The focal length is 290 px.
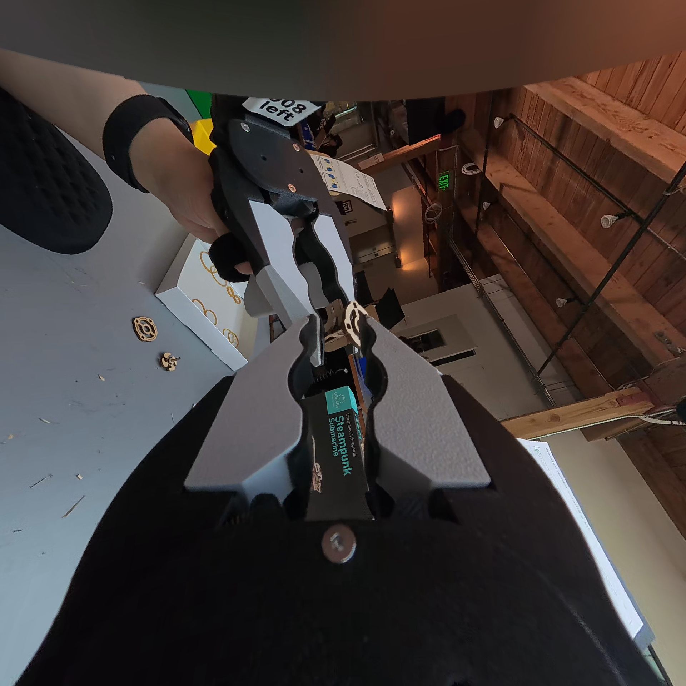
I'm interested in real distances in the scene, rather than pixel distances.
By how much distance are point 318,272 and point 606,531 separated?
14.664 feet

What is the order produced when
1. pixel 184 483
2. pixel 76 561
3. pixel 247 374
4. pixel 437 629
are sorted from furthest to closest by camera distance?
pixel 76 561, pixel 247 374, pixel 184 483, pixel 437 629

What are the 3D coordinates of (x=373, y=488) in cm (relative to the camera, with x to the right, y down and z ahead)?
(3.8, 18.6, 36.6)

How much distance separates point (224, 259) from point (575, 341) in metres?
5.002

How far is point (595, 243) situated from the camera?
10.355ft

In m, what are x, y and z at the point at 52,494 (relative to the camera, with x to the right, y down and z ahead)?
(-0.205, 0.107, 0.203)

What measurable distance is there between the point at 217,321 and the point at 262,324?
17.4 cm

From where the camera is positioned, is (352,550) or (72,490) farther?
(72,490)

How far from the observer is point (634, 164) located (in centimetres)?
248.4

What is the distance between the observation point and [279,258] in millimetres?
165

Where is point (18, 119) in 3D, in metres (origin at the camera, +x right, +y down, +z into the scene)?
(-0.273, -0.188, 0.243)

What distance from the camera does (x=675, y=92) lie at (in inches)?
81.07

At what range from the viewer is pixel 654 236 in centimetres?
250.8

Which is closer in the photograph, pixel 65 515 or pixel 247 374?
pixel 247 374

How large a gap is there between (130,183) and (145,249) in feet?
0.513

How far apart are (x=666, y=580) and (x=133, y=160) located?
4.771 meters

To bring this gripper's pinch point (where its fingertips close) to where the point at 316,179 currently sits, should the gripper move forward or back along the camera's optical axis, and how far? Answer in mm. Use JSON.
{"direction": "forward", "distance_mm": 55}

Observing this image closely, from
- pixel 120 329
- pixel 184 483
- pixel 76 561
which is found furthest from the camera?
pixel 120 329

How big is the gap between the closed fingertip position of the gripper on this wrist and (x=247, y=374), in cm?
6.9

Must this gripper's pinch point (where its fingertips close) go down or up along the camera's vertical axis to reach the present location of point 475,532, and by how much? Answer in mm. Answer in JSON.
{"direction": "down", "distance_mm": 49}

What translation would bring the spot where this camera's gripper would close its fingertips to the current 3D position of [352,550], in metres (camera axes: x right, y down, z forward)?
(0.003, 0.049, -0.103)

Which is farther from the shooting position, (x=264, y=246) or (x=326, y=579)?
(x=264, y=246)

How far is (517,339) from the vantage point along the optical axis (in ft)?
15.597

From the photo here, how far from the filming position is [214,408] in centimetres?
8.3

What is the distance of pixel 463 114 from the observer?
4.405m

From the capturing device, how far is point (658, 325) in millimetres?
2623

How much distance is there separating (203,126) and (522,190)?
4604mm
